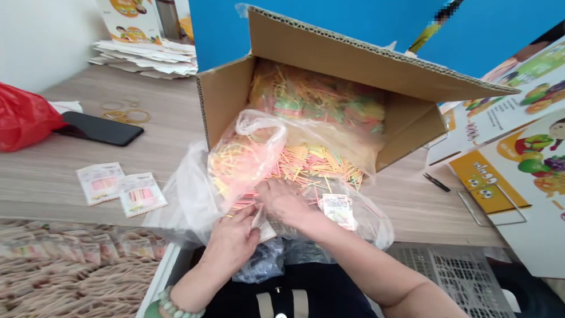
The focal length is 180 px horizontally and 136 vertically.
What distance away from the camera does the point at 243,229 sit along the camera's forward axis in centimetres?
27.7

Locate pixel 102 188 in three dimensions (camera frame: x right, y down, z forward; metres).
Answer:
(-0.331, 0.073, 0.342)

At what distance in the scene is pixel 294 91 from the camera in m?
0.44

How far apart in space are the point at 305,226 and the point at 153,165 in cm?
35.6

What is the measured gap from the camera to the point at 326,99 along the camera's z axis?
0.46 meters

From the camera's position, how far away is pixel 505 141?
0.52m

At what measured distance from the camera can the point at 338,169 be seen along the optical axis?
0.48 metres

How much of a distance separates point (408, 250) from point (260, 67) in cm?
126.9

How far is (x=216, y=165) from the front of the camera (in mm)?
385

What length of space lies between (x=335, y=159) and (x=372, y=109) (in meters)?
0.23

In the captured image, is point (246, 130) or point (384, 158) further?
point (384, 158)

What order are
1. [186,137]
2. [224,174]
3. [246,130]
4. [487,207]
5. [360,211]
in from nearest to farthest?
[246,130]
[224,174]
[360,211]
[186,137]
[487,207]

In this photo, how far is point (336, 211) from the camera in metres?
0.40

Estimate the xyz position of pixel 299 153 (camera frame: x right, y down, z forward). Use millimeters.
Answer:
(42, -16, 433)

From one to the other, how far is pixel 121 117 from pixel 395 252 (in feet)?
4.71

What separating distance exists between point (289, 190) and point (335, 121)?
27.6cm

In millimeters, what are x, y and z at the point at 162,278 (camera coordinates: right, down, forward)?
(-249, 329, 356)

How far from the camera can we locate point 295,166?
42.8 cm

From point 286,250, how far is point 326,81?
581 mm

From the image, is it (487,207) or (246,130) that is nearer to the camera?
(246,130)

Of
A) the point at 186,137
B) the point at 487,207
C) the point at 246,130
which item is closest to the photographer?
the point at 246,130

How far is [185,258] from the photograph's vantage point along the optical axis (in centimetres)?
40.1
